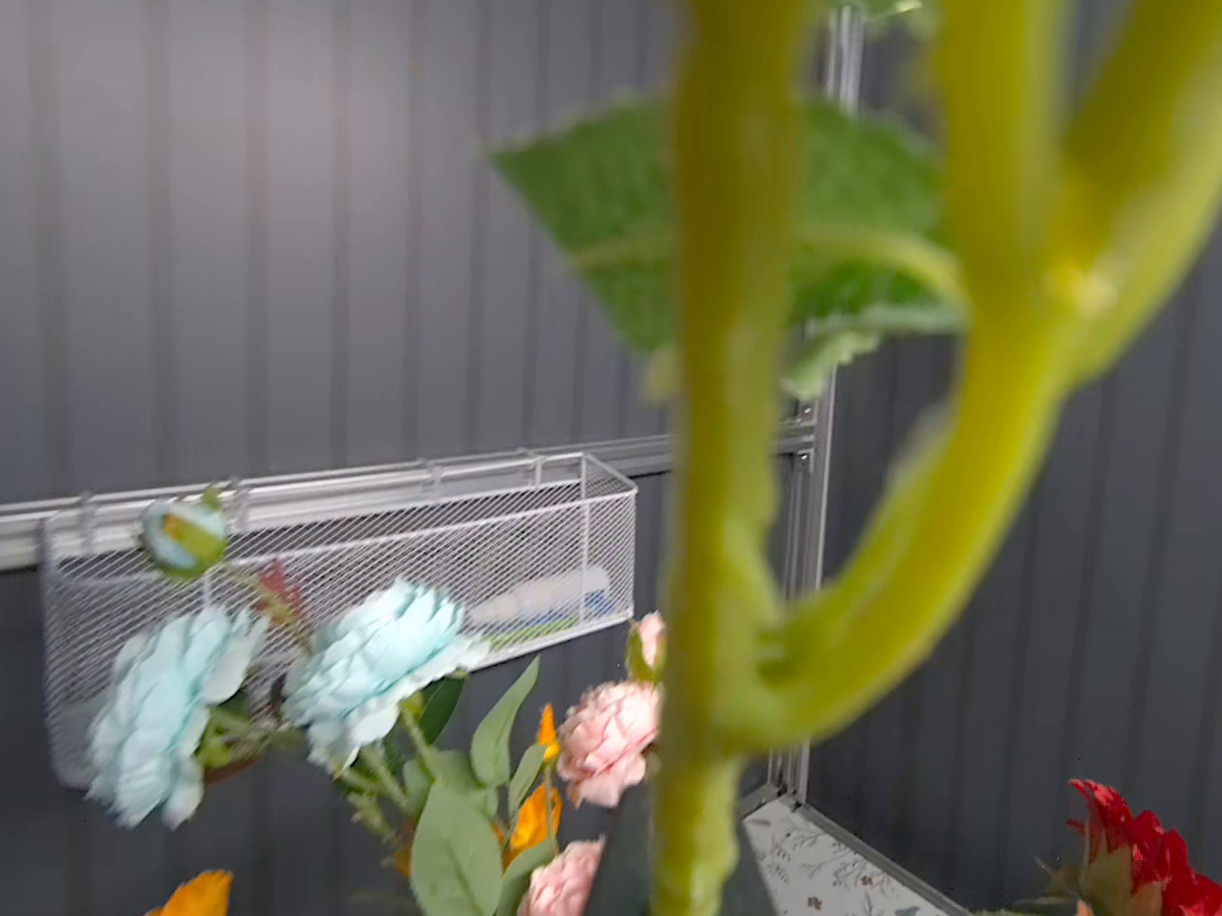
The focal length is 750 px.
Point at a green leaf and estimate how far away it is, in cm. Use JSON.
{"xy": [451, 849], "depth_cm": 29.8}
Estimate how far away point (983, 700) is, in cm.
84.6
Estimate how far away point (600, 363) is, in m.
0.74
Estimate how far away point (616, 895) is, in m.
0.07
